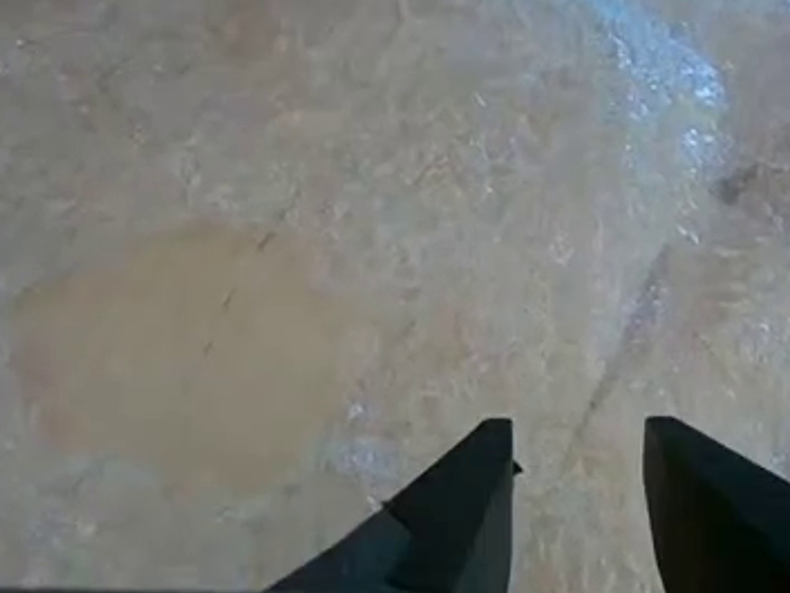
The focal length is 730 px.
> In the wrist camera image, what side-to-side and up-down translation aligns the tool tip with the bubble wrap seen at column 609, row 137 in cm? Answer in JSON. Use signs: + is right and up.
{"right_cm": 1.9, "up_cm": 3.7}
> If the end effector travels 6.1 cm straight along where it's pointed, does it stop short of the bubble wrap? Answer in JSON.
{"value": true}
